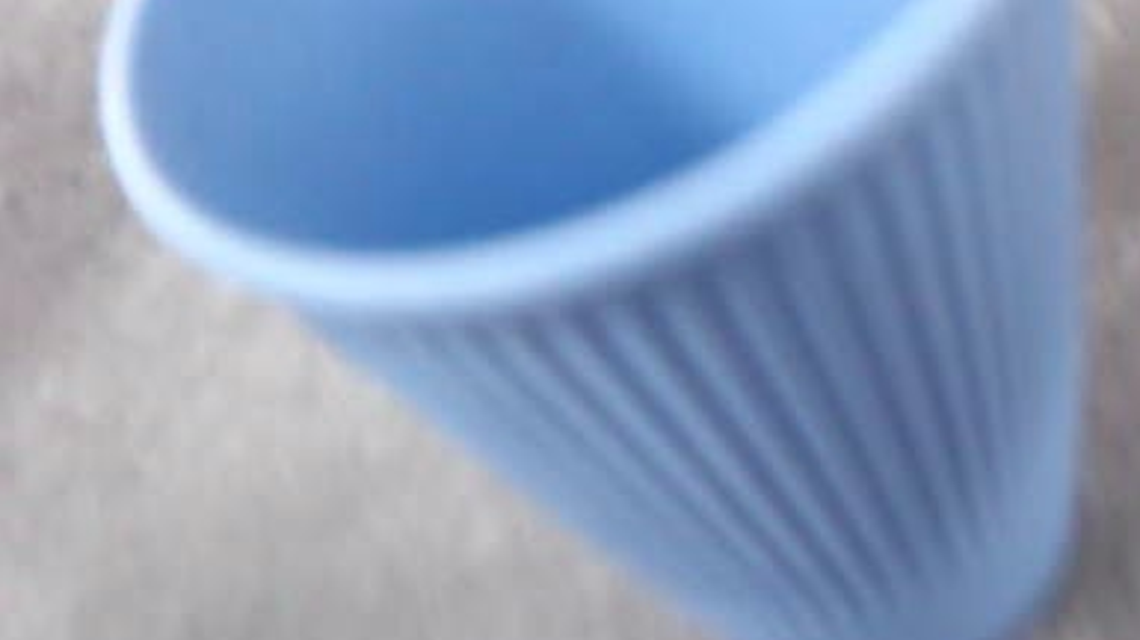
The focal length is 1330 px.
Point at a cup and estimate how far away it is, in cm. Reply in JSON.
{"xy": [694, 265], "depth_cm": 8.0}
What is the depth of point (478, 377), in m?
0.091
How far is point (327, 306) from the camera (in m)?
0.084
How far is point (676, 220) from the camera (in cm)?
7.7
